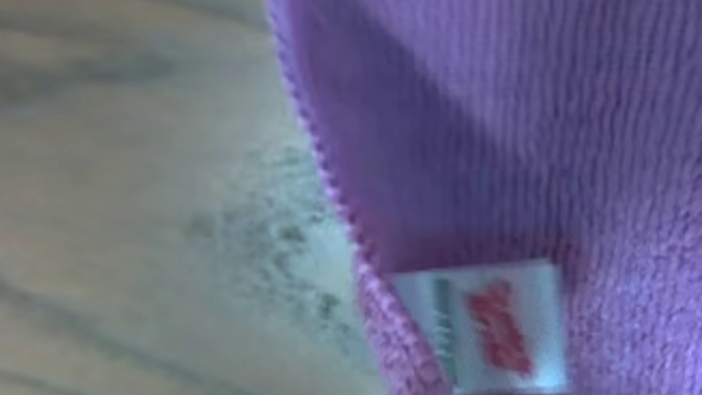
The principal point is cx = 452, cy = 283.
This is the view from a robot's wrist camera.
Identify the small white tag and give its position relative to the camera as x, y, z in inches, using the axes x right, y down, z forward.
[0.2, 0.2, 4.7]

